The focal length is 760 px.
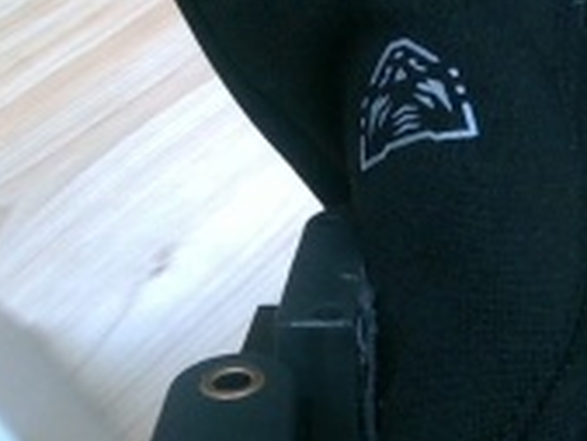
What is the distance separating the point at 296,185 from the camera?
0.334 meters

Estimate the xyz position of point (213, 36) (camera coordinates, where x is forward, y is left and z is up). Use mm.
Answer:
(116, 11, 27)

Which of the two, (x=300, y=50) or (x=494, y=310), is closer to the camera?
(x=494, y=310)

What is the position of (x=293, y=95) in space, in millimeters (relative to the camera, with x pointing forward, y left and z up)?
(116, -1, 19)

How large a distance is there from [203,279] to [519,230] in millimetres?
240

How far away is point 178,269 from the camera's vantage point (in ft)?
1.054

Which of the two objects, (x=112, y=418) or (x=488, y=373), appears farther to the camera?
(x=112, y=418)

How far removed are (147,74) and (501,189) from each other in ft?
0.955

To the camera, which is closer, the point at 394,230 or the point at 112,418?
the point at 394,230

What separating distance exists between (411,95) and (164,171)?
0.827ft

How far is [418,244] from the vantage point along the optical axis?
0.091m

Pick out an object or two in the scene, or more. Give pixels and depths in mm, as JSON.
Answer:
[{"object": "glove", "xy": [470, 71], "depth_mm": 96}, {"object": "small white emblem", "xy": [418, 102], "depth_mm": 97}]

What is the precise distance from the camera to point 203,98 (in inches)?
13.94

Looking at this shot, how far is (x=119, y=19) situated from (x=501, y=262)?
319 millimetres

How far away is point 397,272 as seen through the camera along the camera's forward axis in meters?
0.092

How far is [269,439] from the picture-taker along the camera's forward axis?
0.223ft

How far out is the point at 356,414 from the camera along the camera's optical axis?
82mm

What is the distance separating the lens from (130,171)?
0.341m
